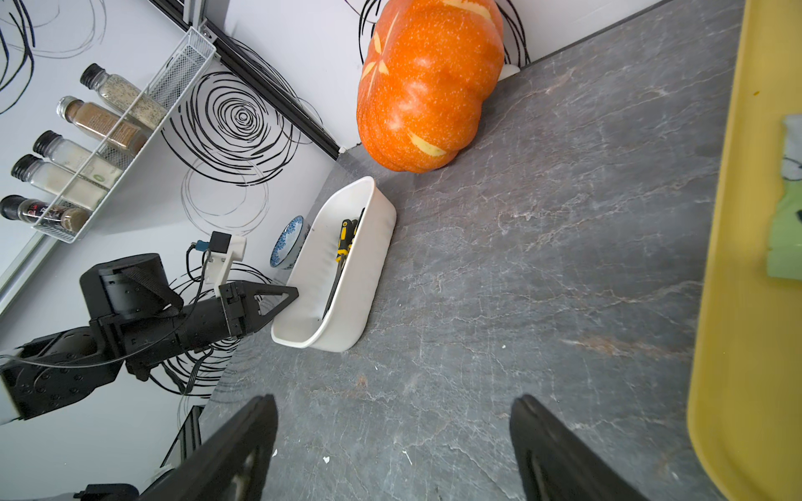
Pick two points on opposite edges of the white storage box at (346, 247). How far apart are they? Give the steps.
Real size ≈ 23.6 cm
Endpoints: (311, 346), (371, 177)
Size in pixels = √((371 - 311)² + (346 - 177)²) = 179 px
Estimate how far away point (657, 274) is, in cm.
18.2
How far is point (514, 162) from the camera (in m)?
0.316
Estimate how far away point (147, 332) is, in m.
0.334
